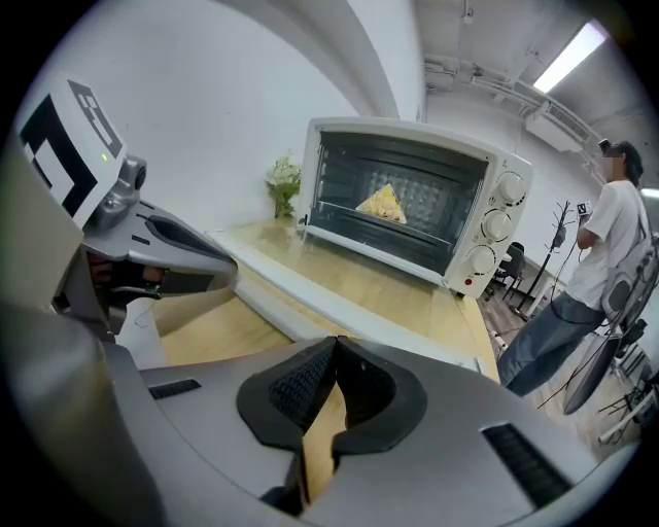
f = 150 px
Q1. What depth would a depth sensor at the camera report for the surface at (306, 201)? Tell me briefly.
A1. Maybe 340mm.

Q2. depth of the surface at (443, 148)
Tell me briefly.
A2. About 189mm from the camera.

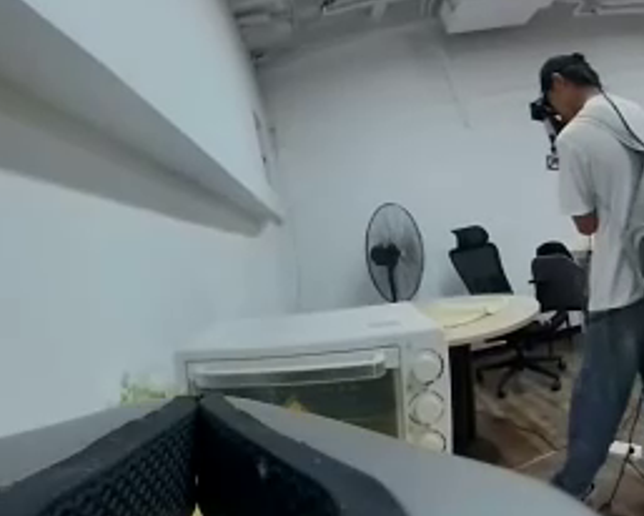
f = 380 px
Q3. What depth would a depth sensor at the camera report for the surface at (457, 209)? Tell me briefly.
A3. Maybe 3341mm.

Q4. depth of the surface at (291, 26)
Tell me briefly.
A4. About 2904mm from the camera.

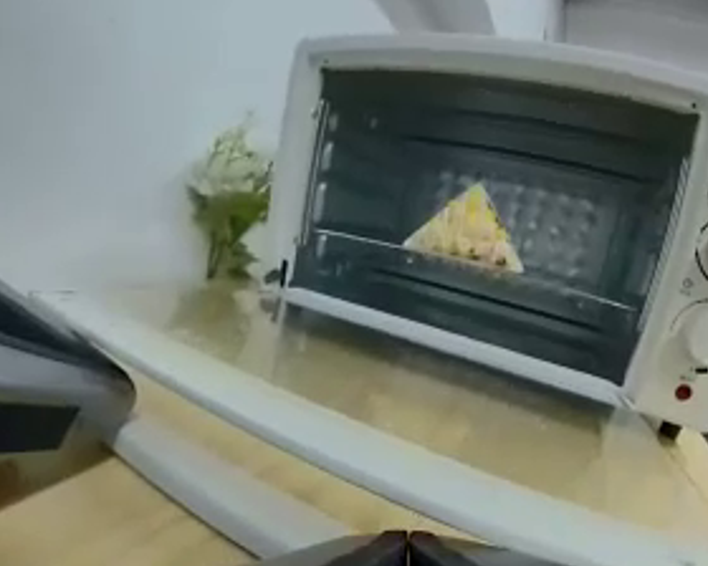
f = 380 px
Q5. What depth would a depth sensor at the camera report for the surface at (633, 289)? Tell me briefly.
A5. Maybe 259mm.

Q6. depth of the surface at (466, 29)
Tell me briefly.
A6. About 1001mm from the camera.

